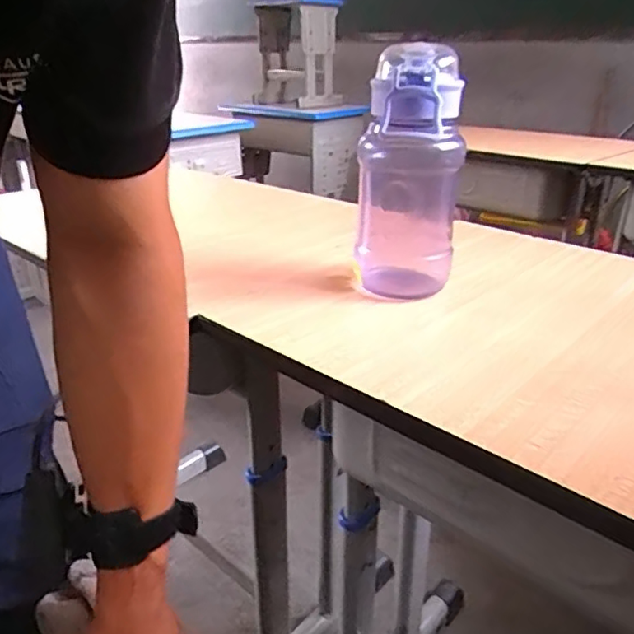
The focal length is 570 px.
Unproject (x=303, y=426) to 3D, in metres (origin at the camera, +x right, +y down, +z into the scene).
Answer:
(-0.034, 0.277, 1.436)

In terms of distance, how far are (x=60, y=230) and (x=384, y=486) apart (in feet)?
1.148

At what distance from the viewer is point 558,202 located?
1289 millimetres

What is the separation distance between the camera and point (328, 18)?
86.74 inches

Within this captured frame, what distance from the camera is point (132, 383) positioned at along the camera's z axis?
0.318 metres

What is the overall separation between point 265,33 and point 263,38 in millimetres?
21

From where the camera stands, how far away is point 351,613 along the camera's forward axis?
0.788m

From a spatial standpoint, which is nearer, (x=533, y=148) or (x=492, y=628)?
(x=492, y=628)

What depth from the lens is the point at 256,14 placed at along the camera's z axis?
234.8cm

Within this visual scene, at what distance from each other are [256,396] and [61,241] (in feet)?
1.455

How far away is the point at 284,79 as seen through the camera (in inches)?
92.33

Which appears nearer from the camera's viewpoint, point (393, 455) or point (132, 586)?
point (132, 586)

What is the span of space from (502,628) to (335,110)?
5.449 ft

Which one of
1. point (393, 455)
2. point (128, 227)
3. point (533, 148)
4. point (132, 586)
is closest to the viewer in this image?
point (128, 227)

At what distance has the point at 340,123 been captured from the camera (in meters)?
2.133

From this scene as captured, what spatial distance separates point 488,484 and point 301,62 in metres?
2.178

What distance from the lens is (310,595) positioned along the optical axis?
105.1 centimetres

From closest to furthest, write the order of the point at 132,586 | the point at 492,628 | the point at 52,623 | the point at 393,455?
the point at 132,586 < the point at 52,623 < the point at 393,455 < the point at 492,628

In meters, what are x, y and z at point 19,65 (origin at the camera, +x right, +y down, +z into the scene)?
(-0.127, -0.107, 0.243)

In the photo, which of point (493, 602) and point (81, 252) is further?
point (493, 602)

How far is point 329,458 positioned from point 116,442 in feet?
1.869

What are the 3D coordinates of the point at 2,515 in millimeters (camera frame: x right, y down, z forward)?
(-269, 169, 486)

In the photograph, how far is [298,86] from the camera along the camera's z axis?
7.589ft
